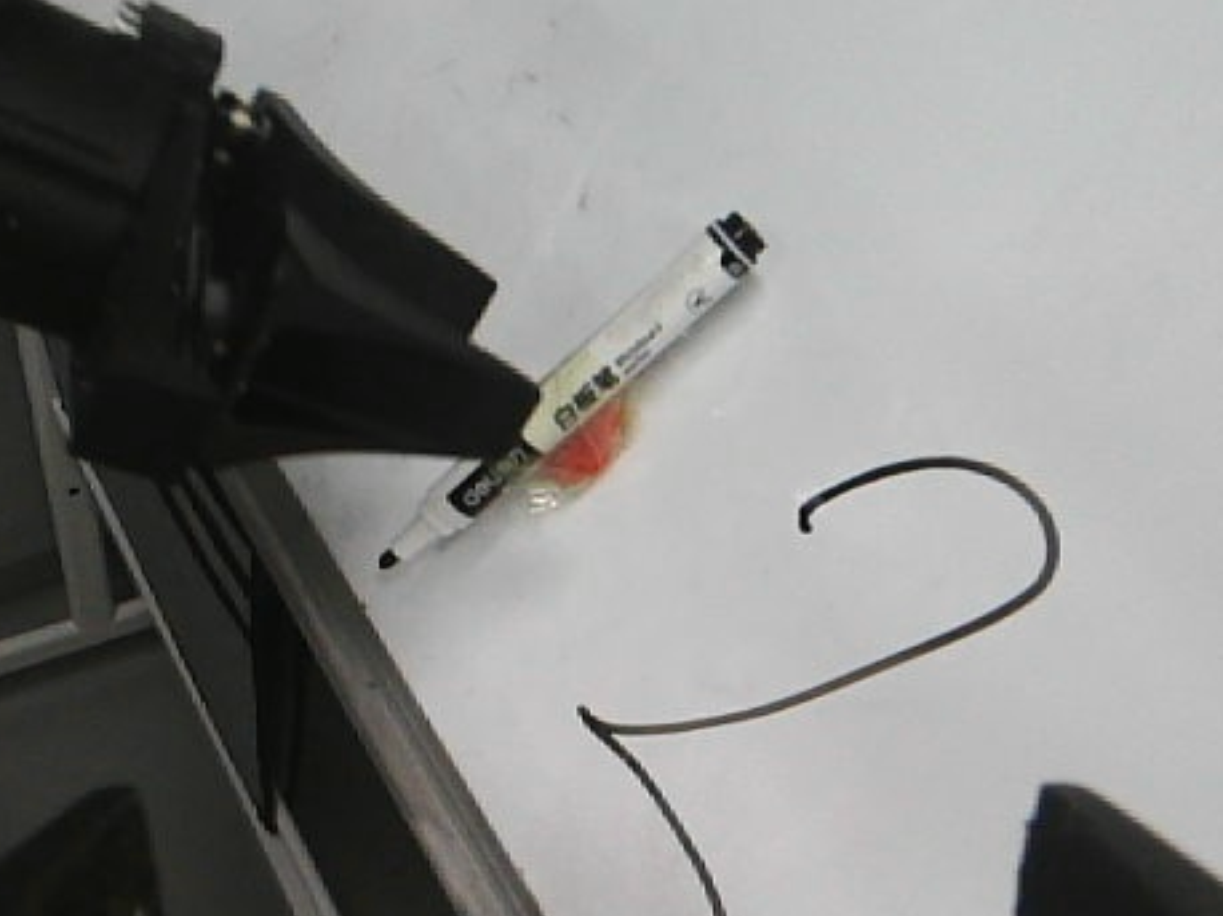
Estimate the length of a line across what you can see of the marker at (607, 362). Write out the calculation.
Physical size: about 13.4 cm
Endpoints: (387, 567), (751, 229)
Apparent size = sqrt((751 - 387)^2 + (567 - 229)^2) = 497 px
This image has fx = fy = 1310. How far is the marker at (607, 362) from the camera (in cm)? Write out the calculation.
Distance from the camera = focal length * physical size / apparent size = 1310 * 13.4 / 497 = 35.3 cm
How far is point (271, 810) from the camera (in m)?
0.774
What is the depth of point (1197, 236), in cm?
29.0
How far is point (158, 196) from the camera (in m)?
0.240
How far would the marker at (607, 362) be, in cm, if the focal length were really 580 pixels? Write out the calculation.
Distance from the camera = focal length * physical size / apparent size = 580 * 13.4 / 497 = 15.6 cm
